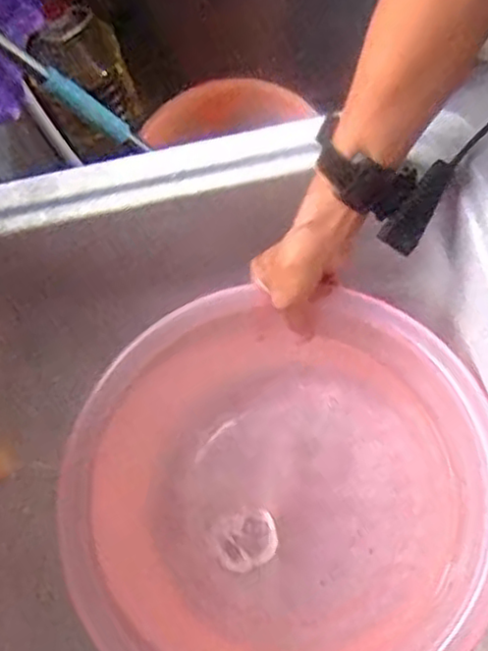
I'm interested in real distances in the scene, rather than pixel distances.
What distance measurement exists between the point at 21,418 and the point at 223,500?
0.662 feet

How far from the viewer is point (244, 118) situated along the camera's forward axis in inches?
46.84

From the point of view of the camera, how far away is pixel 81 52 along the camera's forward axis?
1.273m

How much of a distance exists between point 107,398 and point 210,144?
0.722 feet

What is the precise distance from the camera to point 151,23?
4.472 feet

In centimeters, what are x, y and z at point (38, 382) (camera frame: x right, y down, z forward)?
(-18.9, 5.5, 64.9)

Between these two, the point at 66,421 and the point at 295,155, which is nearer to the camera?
the point at 295,155

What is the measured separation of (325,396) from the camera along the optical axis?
2.093 feet

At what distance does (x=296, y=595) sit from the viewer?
0.590 m

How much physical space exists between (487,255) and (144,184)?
0.866 feet

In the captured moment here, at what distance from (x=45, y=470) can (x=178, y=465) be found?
0.138m

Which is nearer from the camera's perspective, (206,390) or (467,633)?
(467,633)

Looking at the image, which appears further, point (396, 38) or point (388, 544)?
point (388, 544)

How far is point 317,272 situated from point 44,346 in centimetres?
26.7

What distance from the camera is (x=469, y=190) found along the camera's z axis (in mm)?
519

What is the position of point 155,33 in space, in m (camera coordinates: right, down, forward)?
(-0.163, -0.544, 1.385)

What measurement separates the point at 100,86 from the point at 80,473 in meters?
0.958

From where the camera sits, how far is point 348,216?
1.684 feet

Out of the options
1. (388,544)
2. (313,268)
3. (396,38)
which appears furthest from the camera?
(388,544)

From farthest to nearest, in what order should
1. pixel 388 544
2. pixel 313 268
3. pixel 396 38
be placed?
pixel 388 544, pixel 313 268, pixel 396 38

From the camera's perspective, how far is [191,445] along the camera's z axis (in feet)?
2.022

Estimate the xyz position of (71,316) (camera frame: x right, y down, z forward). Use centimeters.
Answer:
(-15.8, -0.6, 65.1)

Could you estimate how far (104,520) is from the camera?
583mm
